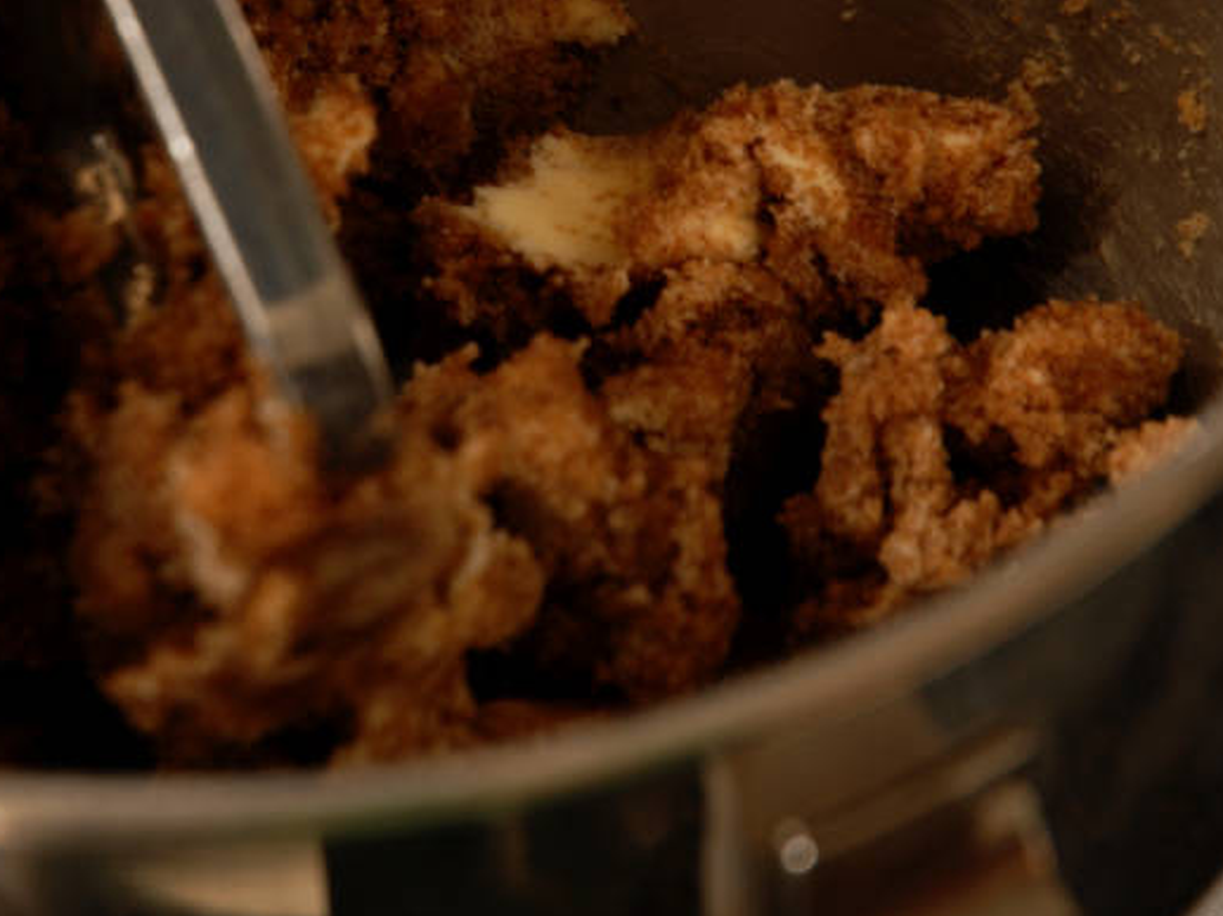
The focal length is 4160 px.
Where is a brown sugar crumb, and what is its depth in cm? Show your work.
Location: (746, 200)
Endpoints: (434, 242), (1034, 159)
Size in the image = √((1034 - 434)² + (242 - 159)²) = 606 px
Physical size ≈ 7.2 cm
Distance from the camera = focal length × physical size / size in the image = 4160 × 7.2 / 606 = 49.4 cm
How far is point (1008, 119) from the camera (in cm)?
49.1
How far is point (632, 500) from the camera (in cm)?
44.2
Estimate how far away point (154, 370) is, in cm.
42.9
